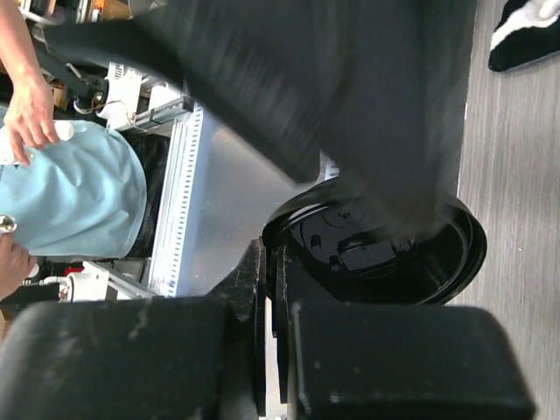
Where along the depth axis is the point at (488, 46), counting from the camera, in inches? The camera is 13.5 in from the point at (488, 46).
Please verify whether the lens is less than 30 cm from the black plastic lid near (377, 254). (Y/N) Y.
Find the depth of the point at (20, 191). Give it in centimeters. I'd estimate 77.1 cm.
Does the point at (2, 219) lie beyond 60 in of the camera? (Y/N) N.
